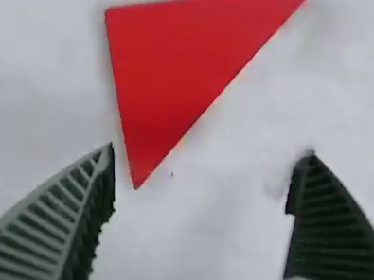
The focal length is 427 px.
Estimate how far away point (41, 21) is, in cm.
15.4
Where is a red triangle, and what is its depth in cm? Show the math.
Pixel: (191, 61)
Edge pixels: (132, 5), (225, 87)
Size in the image = sqrt((225 - 132)^2 + (87 - 5)^2) = 124 px
Physical size: about 4.4 cm
Depth = focal length * physical size / size in the image = 427 * 4.4 / 124 = 15.2 cm
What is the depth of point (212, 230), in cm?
17.4
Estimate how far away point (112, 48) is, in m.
0.150
